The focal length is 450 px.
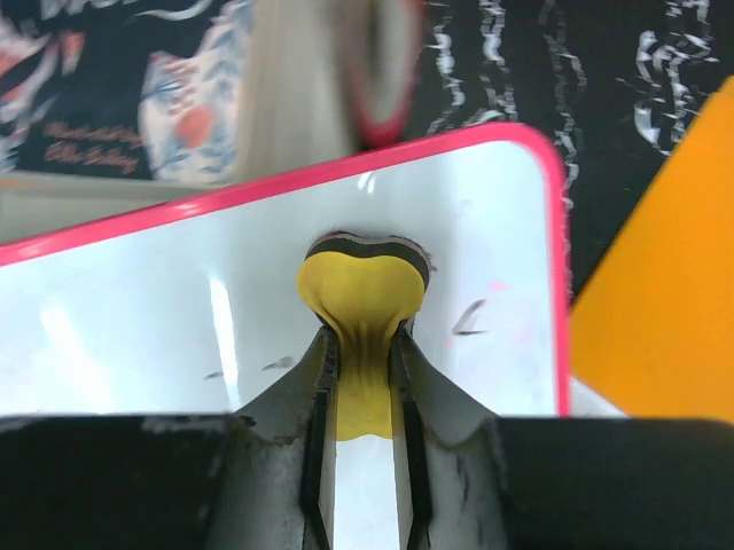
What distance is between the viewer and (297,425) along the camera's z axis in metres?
0.071

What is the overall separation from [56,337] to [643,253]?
31.2cm

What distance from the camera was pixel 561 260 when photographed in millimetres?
172

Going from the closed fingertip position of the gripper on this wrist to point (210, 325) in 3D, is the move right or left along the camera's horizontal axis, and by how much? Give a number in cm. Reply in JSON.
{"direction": "left", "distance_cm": 5.0}

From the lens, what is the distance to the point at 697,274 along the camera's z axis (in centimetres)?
28.4

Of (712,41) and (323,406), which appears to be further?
(712,41)

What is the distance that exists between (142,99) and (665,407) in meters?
0.324

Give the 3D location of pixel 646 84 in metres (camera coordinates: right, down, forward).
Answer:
(0.186, -0.133, 0.301)

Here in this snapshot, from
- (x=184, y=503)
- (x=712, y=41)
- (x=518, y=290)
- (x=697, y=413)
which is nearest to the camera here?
(x=184, y=503)

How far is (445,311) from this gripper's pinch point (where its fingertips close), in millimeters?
36

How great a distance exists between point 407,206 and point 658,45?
27.6 cm

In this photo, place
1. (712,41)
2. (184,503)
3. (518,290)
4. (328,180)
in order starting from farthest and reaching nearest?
(712,41) > (518,290) > (328,180) > (184,503)

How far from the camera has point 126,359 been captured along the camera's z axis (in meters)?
0.142

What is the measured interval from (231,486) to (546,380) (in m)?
0.172

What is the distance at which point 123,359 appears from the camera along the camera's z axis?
142 mm

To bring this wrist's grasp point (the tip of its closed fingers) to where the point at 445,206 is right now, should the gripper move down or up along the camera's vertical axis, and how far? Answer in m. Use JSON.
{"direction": "up", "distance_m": 0.044}

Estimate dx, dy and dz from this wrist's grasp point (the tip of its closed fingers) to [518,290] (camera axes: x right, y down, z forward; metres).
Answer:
(0.058, -0.015, 0.023)

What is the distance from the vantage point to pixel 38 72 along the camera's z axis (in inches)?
7.44

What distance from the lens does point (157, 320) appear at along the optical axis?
0.140m

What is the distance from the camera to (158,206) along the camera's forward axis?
0.132 meters

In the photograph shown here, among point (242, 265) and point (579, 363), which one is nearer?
point (242, 265)

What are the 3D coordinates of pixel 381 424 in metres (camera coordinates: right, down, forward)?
(0.003, 0.045, 0.140)

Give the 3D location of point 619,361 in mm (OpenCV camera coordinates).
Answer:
(153, 50, 274)

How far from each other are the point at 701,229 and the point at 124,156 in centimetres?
33.3

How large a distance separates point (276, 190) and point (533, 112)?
229 millimetres

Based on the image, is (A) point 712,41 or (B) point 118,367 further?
(A) point 712,41

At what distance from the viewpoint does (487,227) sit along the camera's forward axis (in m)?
0.160
